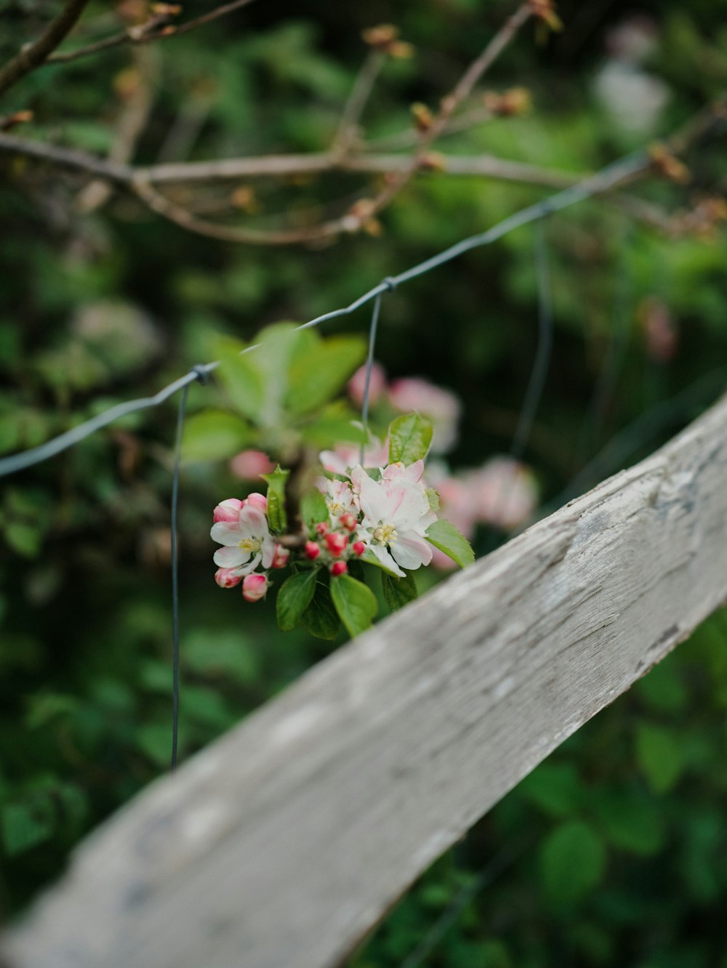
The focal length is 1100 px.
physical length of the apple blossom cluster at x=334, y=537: 0.085 m
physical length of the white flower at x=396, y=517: 0.042 m
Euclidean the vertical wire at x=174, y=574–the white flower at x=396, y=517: 0.088 m
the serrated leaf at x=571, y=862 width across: 0.044 m
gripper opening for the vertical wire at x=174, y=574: 0.002 m
